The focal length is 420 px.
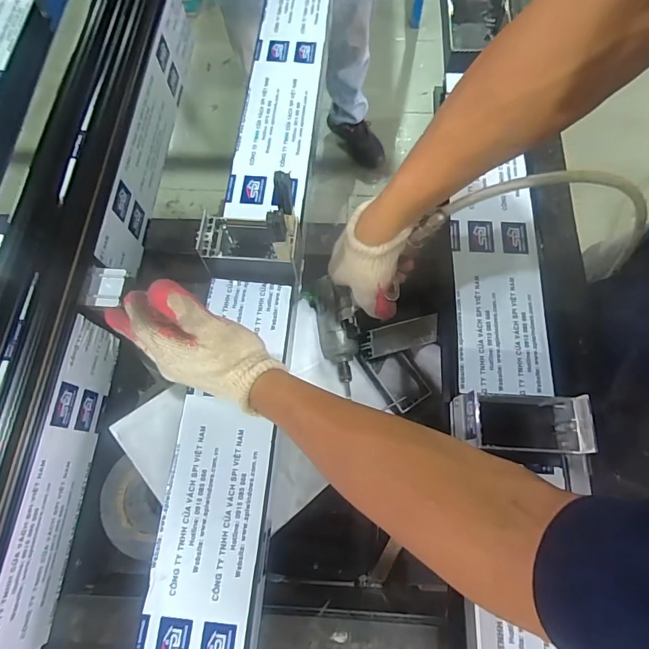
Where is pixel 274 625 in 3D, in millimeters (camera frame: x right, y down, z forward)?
(-51, 305, 425)

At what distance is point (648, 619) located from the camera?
15.7 cm

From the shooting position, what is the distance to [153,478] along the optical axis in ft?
1.558

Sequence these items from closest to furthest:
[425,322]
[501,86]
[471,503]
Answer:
[471,503], [501,86], [425,322]

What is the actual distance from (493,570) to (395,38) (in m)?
2.123

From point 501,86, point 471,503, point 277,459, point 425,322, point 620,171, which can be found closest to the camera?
point 471,503

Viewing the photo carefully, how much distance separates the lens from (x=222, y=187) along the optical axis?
1574 mm

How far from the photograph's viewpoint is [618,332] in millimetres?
431

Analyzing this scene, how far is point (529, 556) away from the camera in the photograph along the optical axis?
0.207 metres

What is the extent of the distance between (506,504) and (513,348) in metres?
0.257

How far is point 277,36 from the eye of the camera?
633 millimetres

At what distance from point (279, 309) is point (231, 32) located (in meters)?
0.876

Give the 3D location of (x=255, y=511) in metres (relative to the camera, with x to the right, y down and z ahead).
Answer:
(-0.067, 0.183, 0.411)

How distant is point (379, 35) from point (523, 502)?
2046 mm

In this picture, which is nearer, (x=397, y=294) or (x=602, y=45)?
(x=602, y=45)

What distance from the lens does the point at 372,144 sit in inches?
61.49

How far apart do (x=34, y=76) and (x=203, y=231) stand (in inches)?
20.41

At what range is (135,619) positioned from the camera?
42.6 centimetres

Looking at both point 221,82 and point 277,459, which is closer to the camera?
point 277,459

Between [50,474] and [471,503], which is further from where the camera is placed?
[50,474]

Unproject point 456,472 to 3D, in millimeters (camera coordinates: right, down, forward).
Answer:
(82, 92, 262)

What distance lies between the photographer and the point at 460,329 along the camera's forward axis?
0.469 m

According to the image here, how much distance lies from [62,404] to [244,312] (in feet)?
0.673
